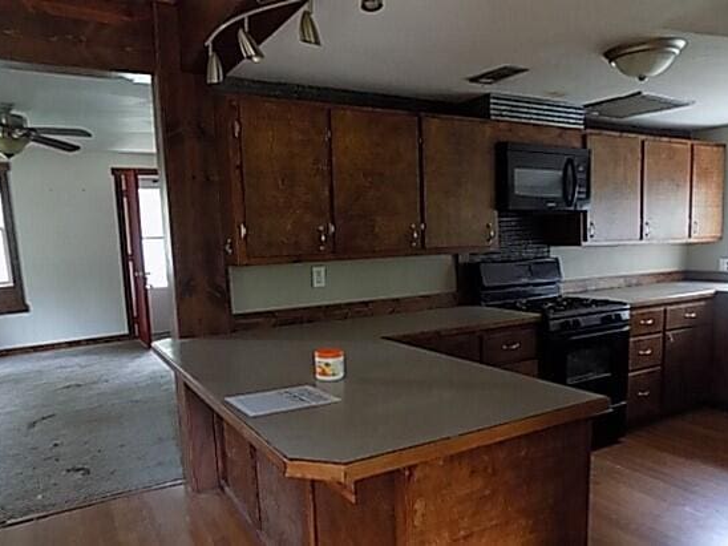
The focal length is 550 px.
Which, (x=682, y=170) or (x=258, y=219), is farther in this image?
(x=682, y=170)

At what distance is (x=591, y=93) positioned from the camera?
3.56 metres

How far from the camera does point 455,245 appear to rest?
338 centimetres

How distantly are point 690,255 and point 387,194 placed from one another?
3443 millimetres

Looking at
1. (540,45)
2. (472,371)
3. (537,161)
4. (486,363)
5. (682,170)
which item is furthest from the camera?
(682,170)

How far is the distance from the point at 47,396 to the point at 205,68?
3.64 meters

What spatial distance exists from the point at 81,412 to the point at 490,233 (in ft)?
11.3

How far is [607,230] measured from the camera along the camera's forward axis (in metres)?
4.00

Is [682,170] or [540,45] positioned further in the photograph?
[682,170]

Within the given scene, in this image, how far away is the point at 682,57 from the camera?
283 cm

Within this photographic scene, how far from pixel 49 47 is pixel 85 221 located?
5.02 meters

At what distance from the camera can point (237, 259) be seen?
8.97ft

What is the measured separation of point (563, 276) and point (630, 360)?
808 millimetres

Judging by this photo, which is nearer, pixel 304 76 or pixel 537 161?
pixel 304 76

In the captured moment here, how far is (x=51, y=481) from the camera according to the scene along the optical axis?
10.2 feet

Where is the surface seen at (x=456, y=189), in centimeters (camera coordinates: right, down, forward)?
(56, -51, 337)

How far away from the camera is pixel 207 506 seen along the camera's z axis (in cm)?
268

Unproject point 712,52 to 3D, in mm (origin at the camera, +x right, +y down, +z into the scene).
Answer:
(1728, -1093, 2758)

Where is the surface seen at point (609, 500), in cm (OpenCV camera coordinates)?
(123, 114, 279)

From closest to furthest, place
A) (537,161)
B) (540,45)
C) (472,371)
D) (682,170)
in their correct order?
1. (472,371)
2. (540,45)
3. (537,161)
4. (682,170)

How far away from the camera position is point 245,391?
5.88 ft

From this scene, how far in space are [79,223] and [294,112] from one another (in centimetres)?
504

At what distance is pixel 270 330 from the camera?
2.99 metres
